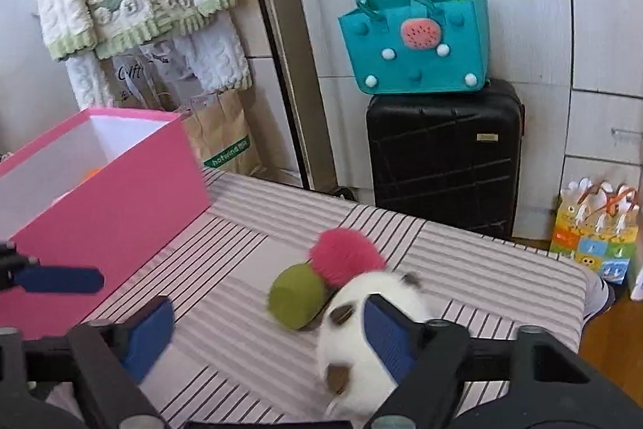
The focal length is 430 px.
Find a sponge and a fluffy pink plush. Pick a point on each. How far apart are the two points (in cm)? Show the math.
Sponge: pixel (299, 292), depth ≈ 28.9 cm
Fluffy pink plush: pixel (340, 254), depth ≈ 29.6 cm
Difference across the image ≈ 3.9 cm
Depth difference = 29.6 − 28.9 = 0.7 cm
Straight-line distance = √(difference across the image² + depth difference²) = √(3.9² + 0.7²) = 4.0 cm
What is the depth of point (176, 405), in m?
0.266
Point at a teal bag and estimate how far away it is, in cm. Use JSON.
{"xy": [407, 42], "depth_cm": 77.3}
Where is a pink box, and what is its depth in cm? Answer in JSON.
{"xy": [112, 220], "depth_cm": 36.4}
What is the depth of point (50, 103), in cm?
151.1
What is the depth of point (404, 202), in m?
0.983
